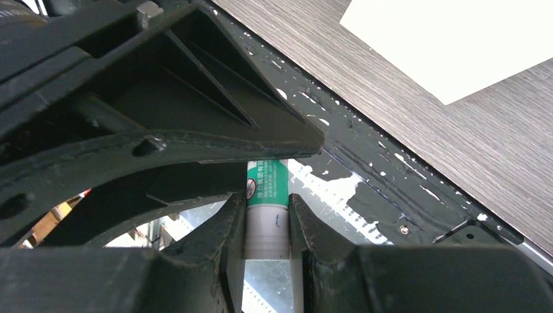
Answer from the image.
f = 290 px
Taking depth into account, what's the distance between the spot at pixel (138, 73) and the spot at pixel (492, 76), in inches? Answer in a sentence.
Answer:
From the spot at pixel (138, 73) to the spot at pixel (492, 76) it is 10.1 in.
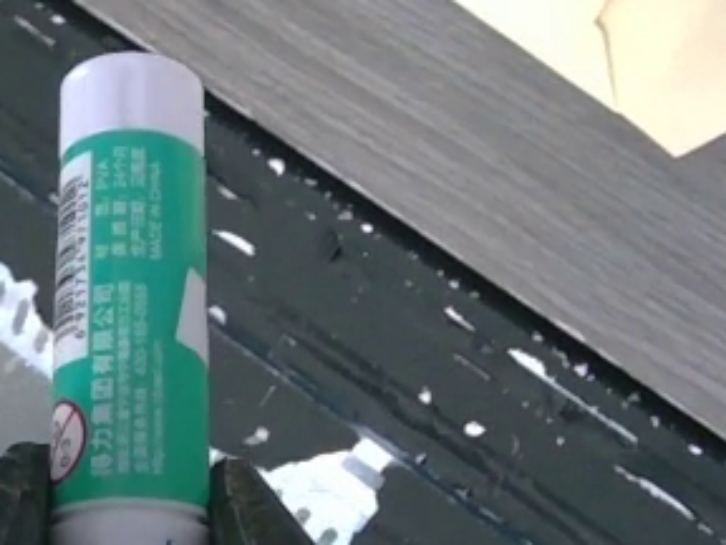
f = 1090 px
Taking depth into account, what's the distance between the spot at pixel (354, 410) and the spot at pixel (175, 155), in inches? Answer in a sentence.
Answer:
From the spot at pixel (354, 410) to the spot at pixel (175, 155) it is 8.4 in.
